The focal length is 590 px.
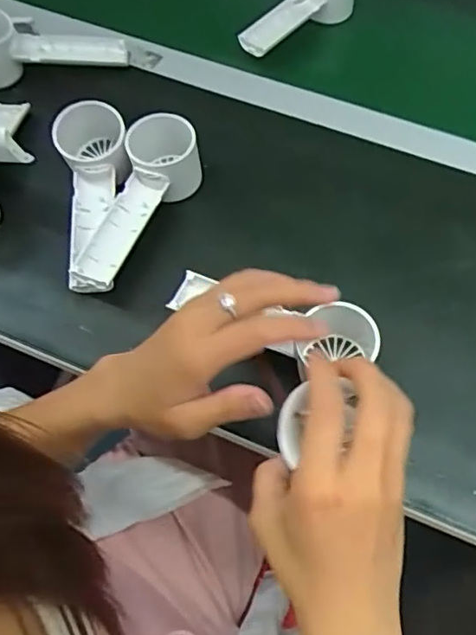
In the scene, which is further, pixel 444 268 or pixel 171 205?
pixel 171 205

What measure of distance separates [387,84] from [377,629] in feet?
1.907

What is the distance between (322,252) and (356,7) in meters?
0.296

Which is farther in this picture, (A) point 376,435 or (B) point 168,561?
(B) point 168,561

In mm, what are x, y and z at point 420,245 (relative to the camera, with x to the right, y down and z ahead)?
(152, -60, 478)

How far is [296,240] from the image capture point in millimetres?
506

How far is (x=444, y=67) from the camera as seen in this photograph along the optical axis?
620mm

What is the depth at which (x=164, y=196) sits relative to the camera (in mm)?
511

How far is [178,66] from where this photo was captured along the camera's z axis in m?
0.592

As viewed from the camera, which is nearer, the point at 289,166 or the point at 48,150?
the point at 289,166

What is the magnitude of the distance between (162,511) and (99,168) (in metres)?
0.310

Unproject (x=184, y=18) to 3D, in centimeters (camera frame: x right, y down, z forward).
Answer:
(-7.0, -39.8, 78.5)

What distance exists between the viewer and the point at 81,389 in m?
0.379

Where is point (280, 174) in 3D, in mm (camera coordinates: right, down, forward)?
(40, -133, 541)

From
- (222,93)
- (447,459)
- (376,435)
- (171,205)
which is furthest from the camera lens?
(222,93)

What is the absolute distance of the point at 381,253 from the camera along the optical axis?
0.485 meters

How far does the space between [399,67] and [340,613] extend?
0.574 m

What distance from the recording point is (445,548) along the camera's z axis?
2.473 feet

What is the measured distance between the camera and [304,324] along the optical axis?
30.6 centimetres

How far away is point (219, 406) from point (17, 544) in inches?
4.33

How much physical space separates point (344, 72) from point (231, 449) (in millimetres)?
441

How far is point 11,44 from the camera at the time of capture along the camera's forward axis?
21.89 inches

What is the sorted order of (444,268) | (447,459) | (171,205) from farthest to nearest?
(171,205) > (444,268) > (447,459)
